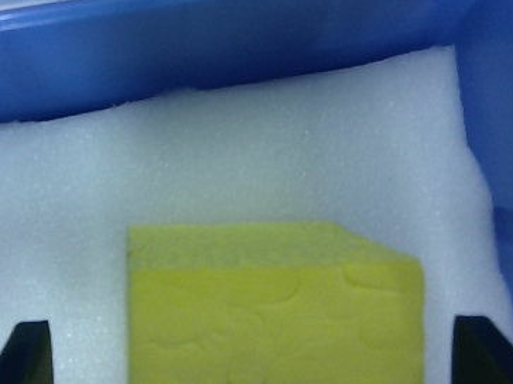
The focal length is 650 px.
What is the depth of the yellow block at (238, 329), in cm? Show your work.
Actual span ~ 5.8 cm
Endpoints: (130, 329), (421, 329)
Apparent span = 421 - 130 = 291 px
Distance from the camera = focal length * actual span / apparent span = 650 * 5.8 / 291 = 13.0 cm
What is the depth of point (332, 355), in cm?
12.9
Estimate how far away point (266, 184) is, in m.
0.189
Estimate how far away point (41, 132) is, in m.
0.185
